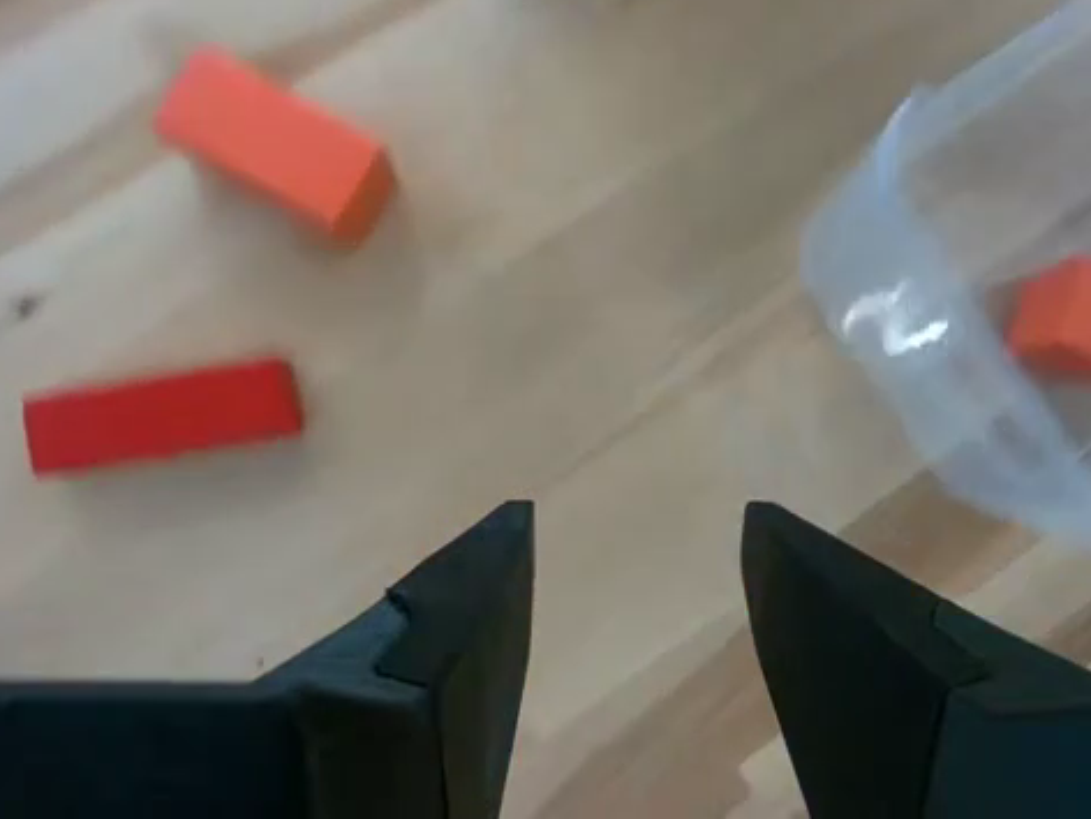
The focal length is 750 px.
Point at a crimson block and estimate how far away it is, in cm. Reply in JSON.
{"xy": [162, 415], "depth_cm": 22.1}
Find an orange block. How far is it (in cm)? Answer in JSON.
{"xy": [278, 144], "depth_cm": 21.4}
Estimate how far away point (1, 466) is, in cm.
23.3
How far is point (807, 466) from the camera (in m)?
0.25
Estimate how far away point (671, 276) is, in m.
0.25
